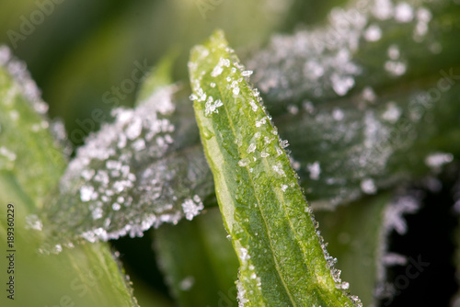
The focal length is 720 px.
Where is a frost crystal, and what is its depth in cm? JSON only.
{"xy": [438, 160], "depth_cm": 4.4}
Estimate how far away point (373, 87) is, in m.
0.044
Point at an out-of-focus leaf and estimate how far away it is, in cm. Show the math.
Location: (134, 171)
Edges: (63, 241), (191, 108)
Size in the image = √((191 − 63)² + (241 − 108)²) = 185 px
Physical size ≈ 1.0 cm
Distance = focal length × physical size / size in the image = 720 × 1.0 / 185 = 3.9 cm
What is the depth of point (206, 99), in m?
0.036
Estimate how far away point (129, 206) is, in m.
0.038
